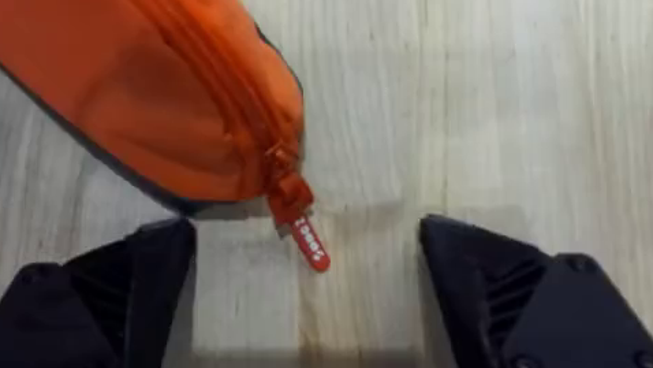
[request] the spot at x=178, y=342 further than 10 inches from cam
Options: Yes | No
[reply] No
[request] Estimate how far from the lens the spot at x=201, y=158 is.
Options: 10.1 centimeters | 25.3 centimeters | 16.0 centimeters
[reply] 16.0 centimeters
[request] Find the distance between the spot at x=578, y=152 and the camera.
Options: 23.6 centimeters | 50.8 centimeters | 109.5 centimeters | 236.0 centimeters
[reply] 23.6 centimeters
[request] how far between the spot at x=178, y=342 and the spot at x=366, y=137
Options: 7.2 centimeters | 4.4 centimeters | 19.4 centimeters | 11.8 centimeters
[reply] 11.8 centimeters
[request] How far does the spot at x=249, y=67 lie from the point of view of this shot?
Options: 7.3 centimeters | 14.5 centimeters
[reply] 14.5 centimeters
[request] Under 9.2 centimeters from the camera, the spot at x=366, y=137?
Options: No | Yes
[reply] No
